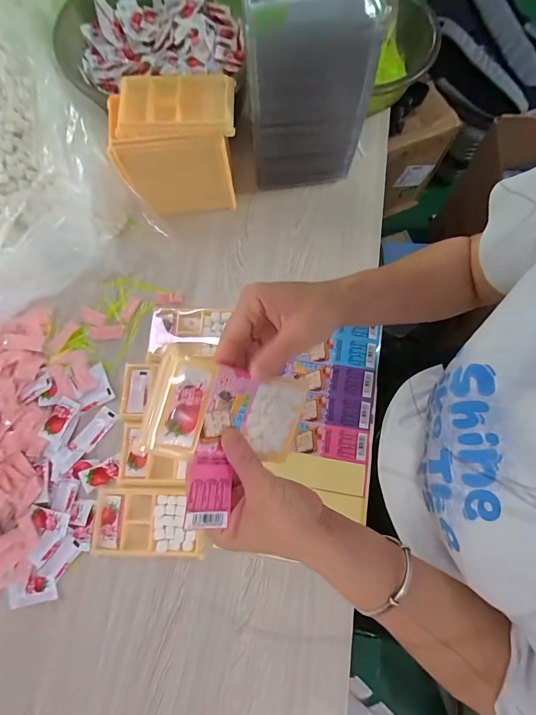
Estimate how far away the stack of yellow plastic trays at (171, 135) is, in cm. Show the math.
Endpoints: (171, 75), (171, 215)
Physical size ≈ 19.0 cm
Apparent size = 215 - 75 = 140 px
Focal length ≈ 350 px
Depth = focal length · physical size / apparent size = 350 · 19.0 / 140 = 47.5 cm
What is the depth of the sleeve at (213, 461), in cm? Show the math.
Endpoints: (234, 368), (200, 530)
Physical size ≈ 12.5 cm
Apparent size = √((234 - 200)² + (530 - 368)²) = 166 px
Depth = focal length · physical size / apparent size = 350 · 12.5 / 166 = 26.4 cm
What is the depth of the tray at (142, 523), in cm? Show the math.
Endpoints: (92, 538), (208, 542)
Physical size ≈ 14.0 cm
Apparent size = √((208 - 92)² + (542 - 538)²) = 116 px
Depth = focal length · physical size / apparent size = 350 · 14.0 / 116 = 42.2 cm
